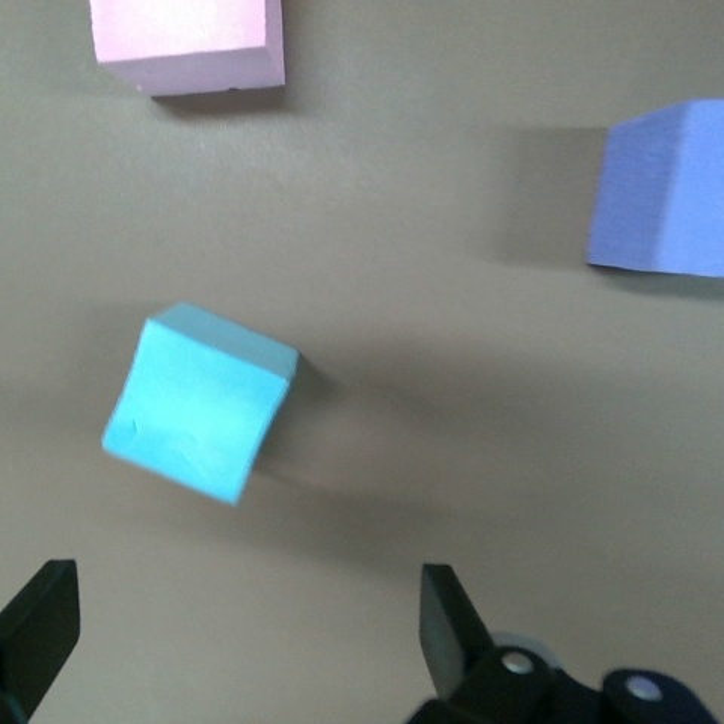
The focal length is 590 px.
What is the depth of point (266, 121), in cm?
27.0
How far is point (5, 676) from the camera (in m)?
0.113
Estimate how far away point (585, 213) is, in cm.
26.6
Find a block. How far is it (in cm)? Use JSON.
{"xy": [684, 204], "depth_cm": 20.6}
